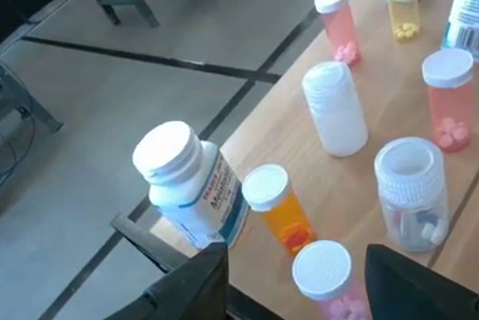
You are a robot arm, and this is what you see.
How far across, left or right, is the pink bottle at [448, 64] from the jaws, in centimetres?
9.2 cm right
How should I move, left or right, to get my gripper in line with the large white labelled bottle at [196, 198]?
Left
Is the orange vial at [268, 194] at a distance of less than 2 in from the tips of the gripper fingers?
No
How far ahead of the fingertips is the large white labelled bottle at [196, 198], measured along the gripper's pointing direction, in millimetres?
129 mm
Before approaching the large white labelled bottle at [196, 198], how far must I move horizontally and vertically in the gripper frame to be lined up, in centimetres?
5.3 cm left, then 3.0 cm down
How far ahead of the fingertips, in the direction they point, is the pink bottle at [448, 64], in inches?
5.6 in
